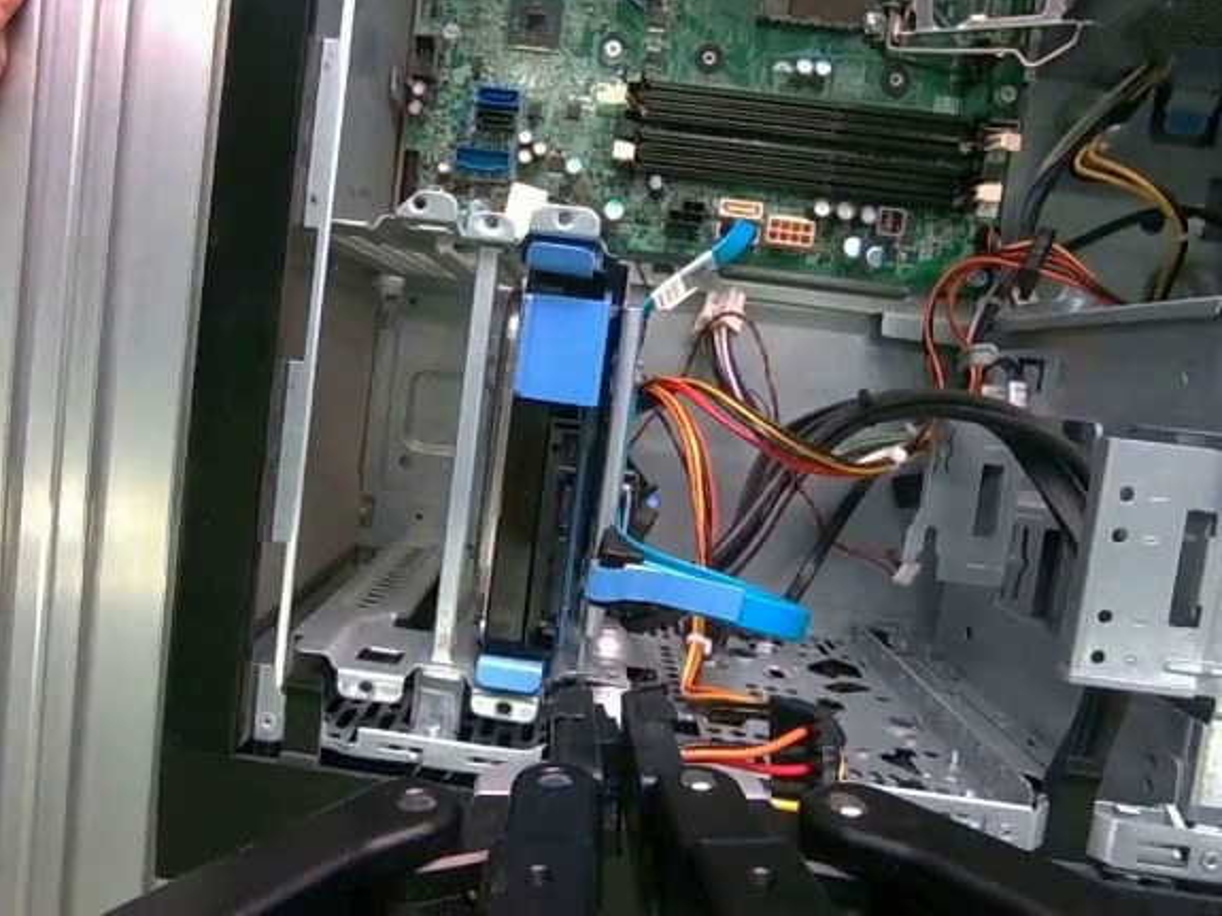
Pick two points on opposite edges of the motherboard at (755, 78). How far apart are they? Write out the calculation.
Real size ≈ 24.6 cm
Endpoints: (412, 46), (1017, 104)
Apparent size = √((1017 - 412)² + (104 - 46)²) = 608 px
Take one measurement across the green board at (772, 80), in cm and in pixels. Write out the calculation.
Real size ≈ 23.7 cm
Endpoints: (435, 48), (1016, 104)
Apparent size = √((1016 - 435)² + (104 - 48)²) = 584 px
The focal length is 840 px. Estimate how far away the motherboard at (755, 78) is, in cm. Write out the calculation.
Depth = focal length × real size / apparent size = 840 × 24.6 / 608 = 34.0 cm
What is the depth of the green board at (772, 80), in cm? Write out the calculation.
Depth = focal length × real size / apparent size = 840 × 23.7 / 584 = 34.1 cm
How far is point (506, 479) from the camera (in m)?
0.218
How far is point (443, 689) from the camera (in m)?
0.221
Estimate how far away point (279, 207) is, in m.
0.197
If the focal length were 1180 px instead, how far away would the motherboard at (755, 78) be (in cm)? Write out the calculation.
Depth = focal length × real size / apparent size = 1180 × 24.6 / 608 = 47.7 cm
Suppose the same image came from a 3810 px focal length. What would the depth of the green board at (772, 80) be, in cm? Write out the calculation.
Depth = focal length × real size / apparent size = 3810 × 23.7 / 584 = 154.6 cm
